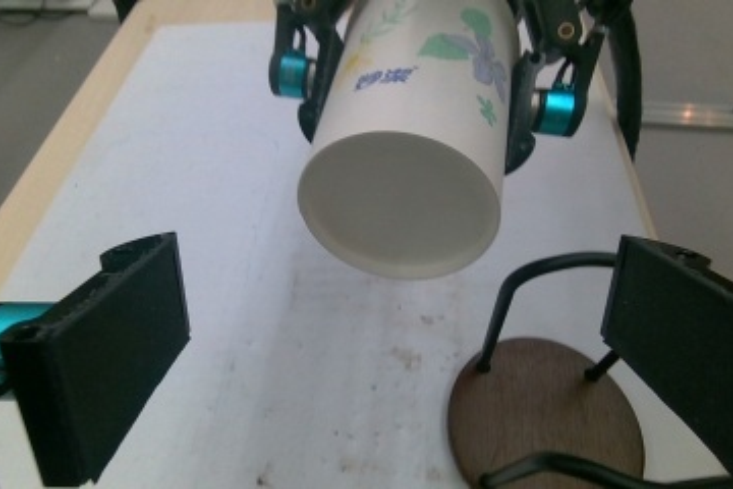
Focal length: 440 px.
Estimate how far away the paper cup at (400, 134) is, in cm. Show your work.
Real span ≈ 4.7 cm
Endpoints: (320, 125), (504, 146)
Span in pixels = √((504 - 320)² + (146 - 125)²) = 185 px
Depth = focal length · real span / span in pixels = 440 · 4.7 / 185 = 11.2 cm
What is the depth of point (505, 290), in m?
0.191
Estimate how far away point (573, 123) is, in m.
0.144
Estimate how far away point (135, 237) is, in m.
0.371
